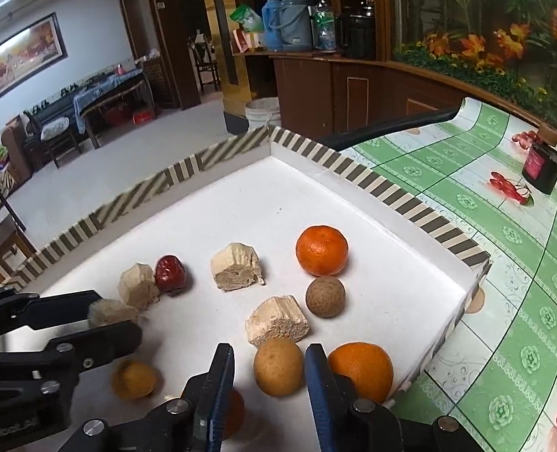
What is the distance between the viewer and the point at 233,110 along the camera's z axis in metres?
2.132

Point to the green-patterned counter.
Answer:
(514, 323)

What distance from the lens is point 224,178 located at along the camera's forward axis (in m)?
0.262

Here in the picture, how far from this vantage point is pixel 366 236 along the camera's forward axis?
0.200m

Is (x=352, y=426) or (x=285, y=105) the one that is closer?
(x=352, y=426)

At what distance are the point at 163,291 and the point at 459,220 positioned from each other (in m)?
0.247

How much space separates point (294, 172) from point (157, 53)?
3792mm

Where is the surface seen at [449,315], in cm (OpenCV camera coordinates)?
(10.8, 5.0, 14.6)

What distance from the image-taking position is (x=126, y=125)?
3.282m

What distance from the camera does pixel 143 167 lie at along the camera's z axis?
2.144m

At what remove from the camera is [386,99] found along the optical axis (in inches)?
47.25

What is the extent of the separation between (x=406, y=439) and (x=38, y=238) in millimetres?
2543

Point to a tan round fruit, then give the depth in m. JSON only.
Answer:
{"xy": [279, 367], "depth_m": 0.115}

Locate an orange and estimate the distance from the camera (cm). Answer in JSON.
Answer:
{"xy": [363, 371], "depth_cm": 10.2}

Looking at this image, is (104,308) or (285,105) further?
(285,105)

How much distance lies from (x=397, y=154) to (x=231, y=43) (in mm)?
1822

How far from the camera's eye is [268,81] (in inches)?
72.20

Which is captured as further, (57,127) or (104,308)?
(57,127)

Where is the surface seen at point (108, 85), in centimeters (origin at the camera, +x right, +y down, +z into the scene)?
(-198.1, -184.4, 268.8)

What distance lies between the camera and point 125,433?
0.055 m
